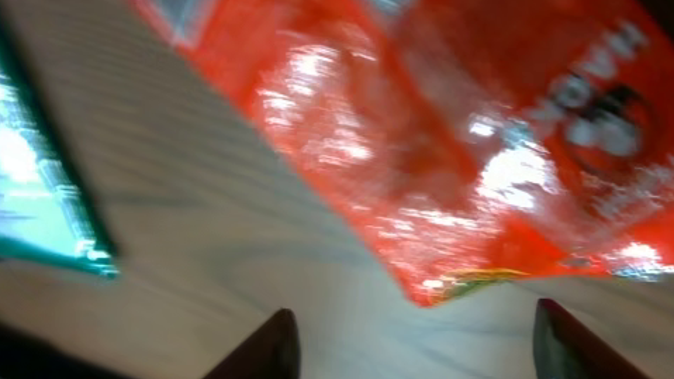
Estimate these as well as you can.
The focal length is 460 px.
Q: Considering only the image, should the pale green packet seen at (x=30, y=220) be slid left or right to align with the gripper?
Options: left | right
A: right
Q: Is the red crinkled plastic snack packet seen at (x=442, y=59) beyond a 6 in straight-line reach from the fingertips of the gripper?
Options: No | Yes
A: No
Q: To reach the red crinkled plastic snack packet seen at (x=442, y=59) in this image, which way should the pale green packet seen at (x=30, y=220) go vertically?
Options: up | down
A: up
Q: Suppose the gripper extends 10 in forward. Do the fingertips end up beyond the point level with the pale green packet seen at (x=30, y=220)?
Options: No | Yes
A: Yes
